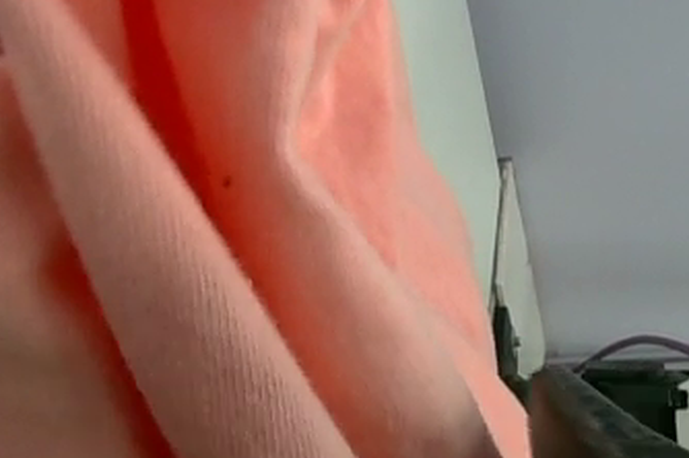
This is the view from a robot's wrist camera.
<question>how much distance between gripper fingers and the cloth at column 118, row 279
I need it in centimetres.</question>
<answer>8 cm</answer>
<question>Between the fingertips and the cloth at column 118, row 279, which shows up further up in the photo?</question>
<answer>the cloth at column 118, row 279</answer>
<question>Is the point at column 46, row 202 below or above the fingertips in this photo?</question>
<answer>above</answer>
